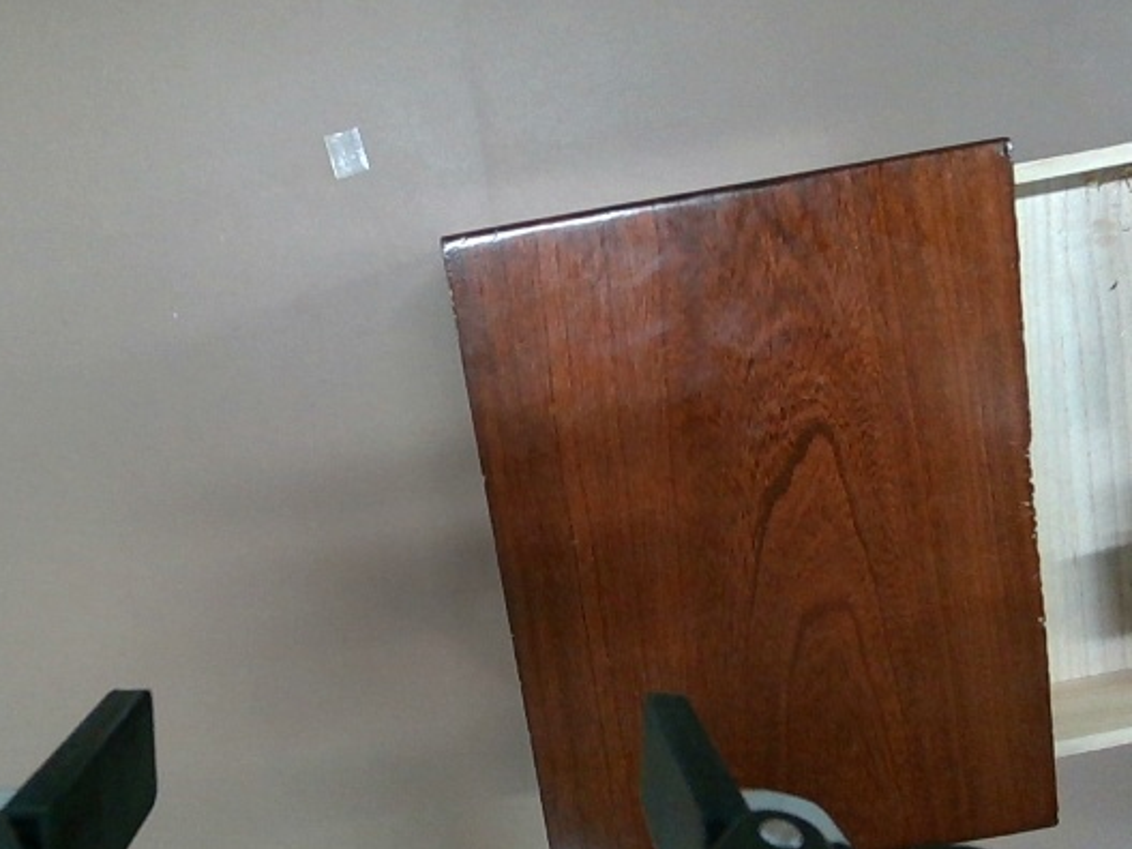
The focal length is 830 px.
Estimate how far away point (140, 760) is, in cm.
14.6
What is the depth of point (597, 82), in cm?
56.2
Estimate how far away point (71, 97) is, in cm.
56.6
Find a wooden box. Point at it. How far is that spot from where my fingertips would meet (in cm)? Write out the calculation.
Where the fingertips would meet: pixel (400, 713), depth ≈ 16.4 cm
Wooden box: pixel (757, 522), depth ≈ 39.3 cm
Forward = object depth - fingertip depth = 39.3 - 16.4 = 22.9 cm
Right of the fingertips ≈ 15.5 cm
Down from the fingertips ≈ -0.4 cm
Distance = √(forward² + right² + down²) = √(22.9² + 15.5² + (-0.4)²) = 27.7 cm
